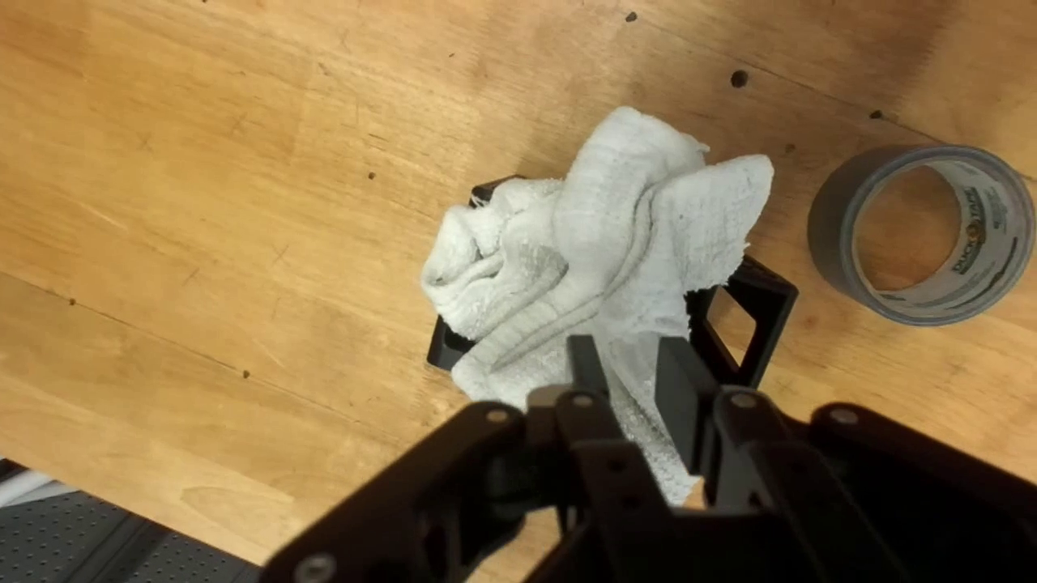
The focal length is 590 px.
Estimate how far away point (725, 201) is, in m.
0.203
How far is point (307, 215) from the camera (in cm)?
38.6
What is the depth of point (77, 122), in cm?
39.0
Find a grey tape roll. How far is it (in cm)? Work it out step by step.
Position in the image: (983, 236)
Edges: (921, 146), (921, 325)
Apparent span = 325 - 146 = 179 px
Real span ≈ 9.2 cm
Depth = focal length · real span / apparent span = 590 · 9.2 / 179 = 30.3 cm
